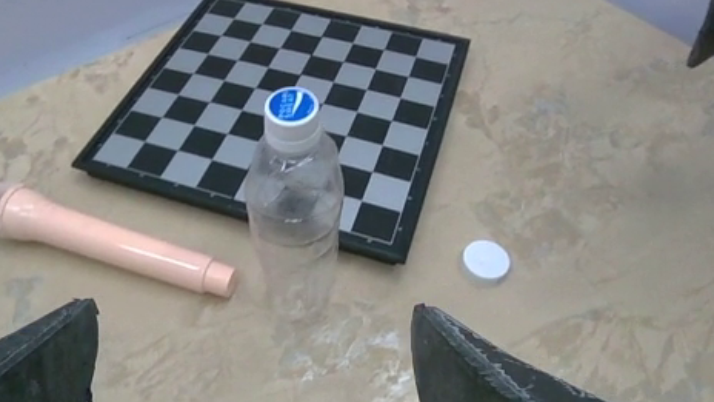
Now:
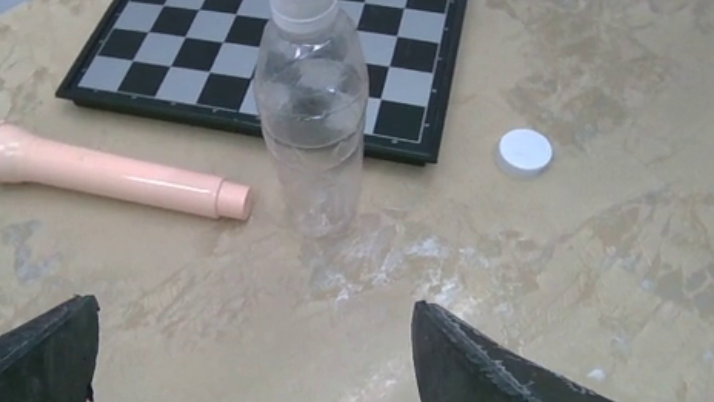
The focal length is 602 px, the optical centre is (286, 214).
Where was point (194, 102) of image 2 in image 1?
[195, 185]
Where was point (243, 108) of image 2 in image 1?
[238, 196]
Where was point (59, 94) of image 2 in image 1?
[75, 165]
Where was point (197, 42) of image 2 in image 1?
[204, 131]
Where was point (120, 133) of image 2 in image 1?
[125, 205]
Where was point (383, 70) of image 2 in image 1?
[367, 174]
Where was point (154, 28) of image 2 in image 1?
[167, 114]
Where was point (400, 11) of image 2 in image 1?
[388, 123]
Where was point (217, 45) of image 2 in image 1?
[222, 136]
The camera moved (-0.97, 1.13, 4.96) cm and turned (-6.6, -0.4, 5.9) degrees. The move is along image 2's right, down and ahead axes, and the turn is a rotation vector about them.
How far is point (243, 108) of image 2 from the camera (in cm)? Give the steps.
Same point in image 1: (238, 196)
Lens distortion: small
Without the rotation = (238, 196) rotated by (6.6, 0.4, -5.9) degrees = (237, 131)
Parallax in y = 131 - 108 = 23 px
Pixels from centre = 131 - 214 = -83 px
Depth = (focal length * move down - pixels from centre * move ahead) / parallax = (602 * 1.13 - (-83) * 4.96) / 23 = (680.26 - (-411.68)) / 23 = 1091.94 / 23 = 47.5 cm
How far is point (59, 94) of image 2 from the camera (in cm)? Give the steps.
Same point in image 1: (75, 165)
Lens distortion: small
Without the rotation = (75, 165) rotated by (6.6, 0.4, -5.9) degrees = (69, 117)
Parallax in y = 117 - 94 = 23 px
Pixels from centre = 117 - 214 = -97 px
Depth = (focal length * move down - pixels from centre * move ahead) / parallax = (602 * 1.13 - (-97) * 4.96) / 23 = (680.26 - (-481.12)) / 23 = 1161.38 / 23 = 50.5 cm
